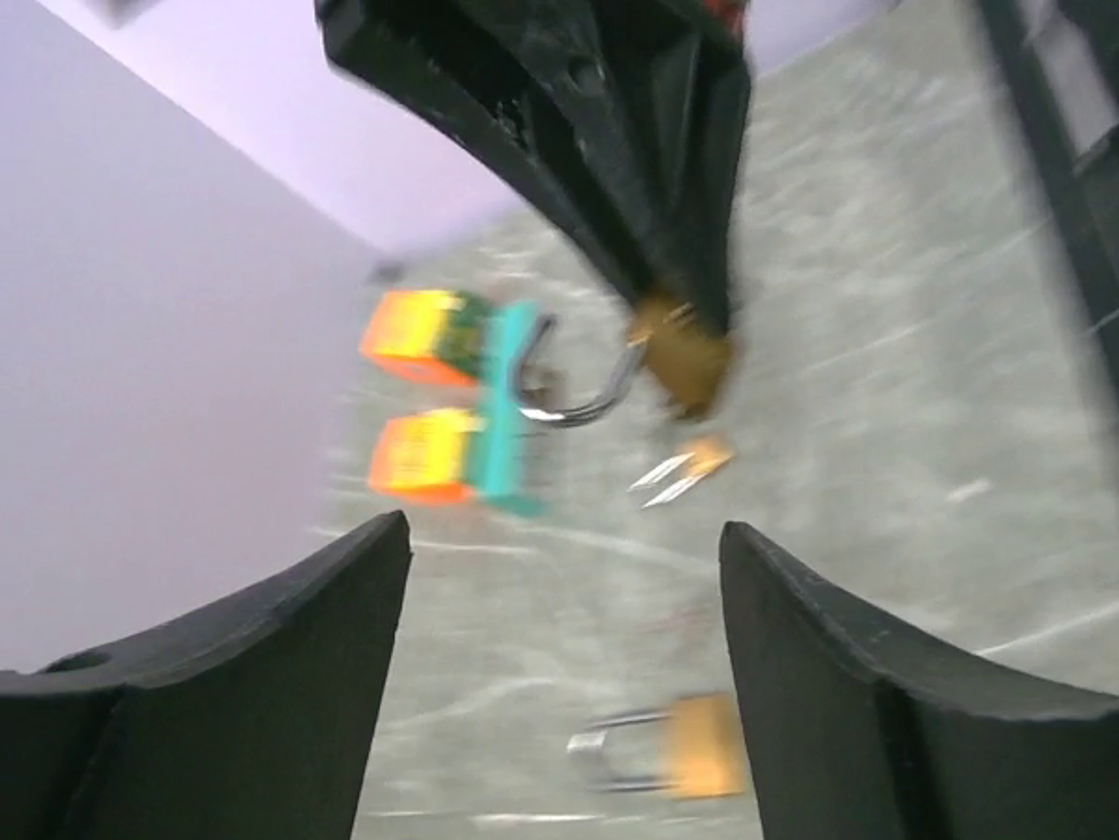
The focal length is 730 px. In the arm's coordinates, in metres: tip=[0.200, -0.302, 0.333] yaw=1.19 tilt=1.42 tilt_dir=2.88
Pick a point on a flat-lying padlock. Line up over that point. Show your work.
Flat-lying padlock: pixel (661, 745)
Going straight down, the gripper lands at: (975, 727)
Offset right in the picture ~ -0.186 m
Offset up in the picture ~ 0.003 m
Picture right, in the arm's axes = (cos(yaw), sin(yaw)) = (cos(1.19), sin(1.19)) = (0.372, 0.928)
Picture up, in the arm's axes = (-sin(yaw), cos(yaw)) = (-0.928, 0.372)
Move = offset right * picture right + offset up * picture up = -0.186 * (0.372, 0.928) + 0.003 * (-0.928, 0.372) = (-0.072, -0.171) m
Goal = tip + move = (0.200, -0.302) + (-0.072, -0.171) = (0.128, -0.473) m
Length of the move = sqrt((-0.072)**2 + (-0.171)**2) = 0.186 m
Lined up before moving (within 0.02 m)? 0.186 >= 0.02, so no
